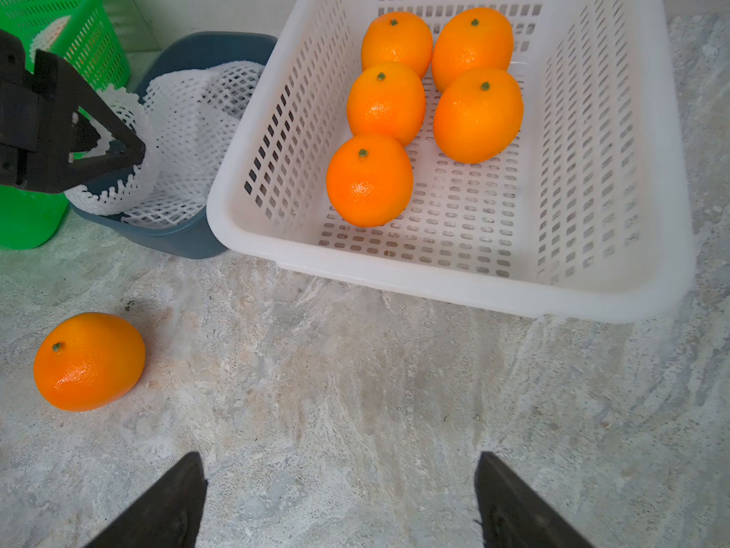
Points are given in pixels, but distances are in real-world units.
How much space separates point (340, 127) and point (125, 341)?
0.29 metres

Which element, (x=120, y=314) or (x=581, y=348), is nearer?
(x=581, y=348)

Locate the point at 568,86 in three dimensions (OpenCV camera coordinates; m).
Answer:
(0.176, -0.152, 0.297)

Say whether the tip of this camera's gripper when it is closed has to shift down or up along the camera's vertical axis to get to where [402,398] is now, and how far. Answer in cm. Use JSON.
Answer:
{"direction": "down", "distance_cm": 3.7}

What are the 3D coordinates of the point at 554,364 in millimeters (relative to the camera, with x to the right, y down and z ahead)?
(143, 65, 248)

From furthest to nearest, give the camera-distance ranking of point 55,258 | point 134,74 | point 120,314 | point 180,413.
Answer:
point 134,74
point 55,258
point 120,314
point 180,413

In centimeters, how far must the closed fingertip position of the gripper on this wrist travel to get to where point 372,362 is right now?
16.4

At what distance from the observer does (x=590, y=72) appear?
27.2 cm

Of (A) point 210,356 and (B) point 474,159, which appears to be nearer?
(A) point 210,356

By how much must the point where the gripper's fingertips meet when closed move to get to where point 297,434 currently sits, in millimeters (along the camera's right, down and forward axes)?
(-45, 64, 143)

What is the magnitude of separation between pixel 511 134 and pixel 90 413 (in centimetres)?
44.1

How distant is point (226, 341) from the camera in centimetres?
26.9

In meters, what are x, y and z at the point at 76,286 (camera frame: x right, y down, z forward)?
(-0.313, 0.012, 0.304)

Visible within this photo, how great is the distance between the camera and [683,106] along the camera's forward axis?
0.34m

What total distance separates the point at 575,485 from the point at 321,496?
0.17m

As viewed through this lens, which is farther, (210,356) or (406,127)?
(406,127)

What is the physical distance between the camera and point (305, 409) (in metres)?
0.24

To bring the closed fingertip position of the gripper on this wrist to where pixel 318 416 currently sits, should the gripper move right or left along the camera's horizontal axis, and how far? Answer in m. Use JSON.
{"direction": "left", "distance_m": 0.029}

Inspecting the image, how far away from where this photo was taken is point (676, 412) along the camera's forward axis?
9.13 inches

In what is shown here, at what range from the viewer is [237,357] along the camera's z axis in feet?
0.86

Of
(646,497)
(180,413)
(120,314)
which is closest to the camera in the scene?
(646,497)

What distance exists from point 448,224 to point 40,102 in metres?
0.31

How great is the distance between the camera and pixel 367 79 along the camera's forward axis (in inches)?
11.55

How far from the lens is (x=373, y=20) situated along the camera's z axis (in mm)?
338

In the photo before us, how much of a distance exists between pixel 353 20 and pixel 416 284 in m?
0.33

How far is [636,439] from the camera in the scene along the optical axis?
0.741ft

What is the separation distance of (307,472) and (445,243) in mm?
213
